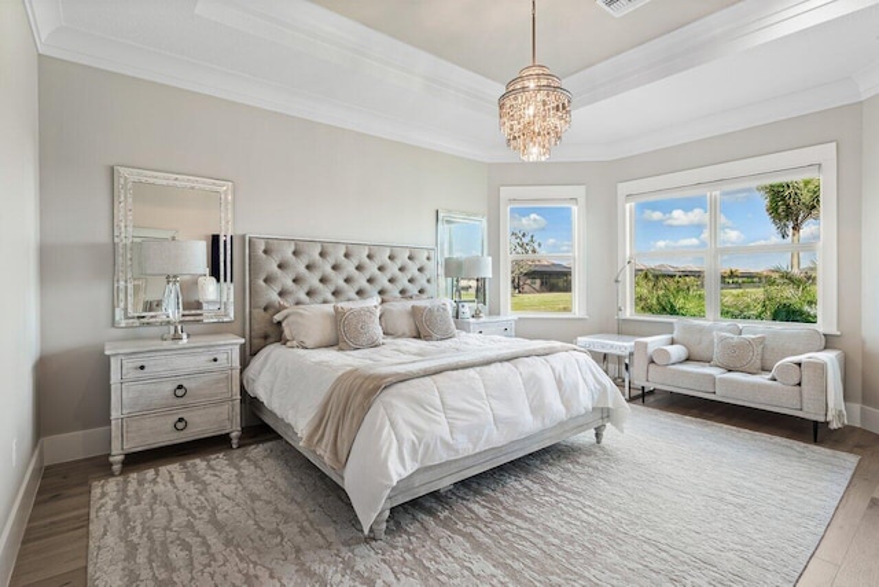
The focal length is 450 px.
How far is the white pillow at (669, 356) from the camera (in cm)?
427.3
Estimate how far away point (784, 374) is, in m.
3.467
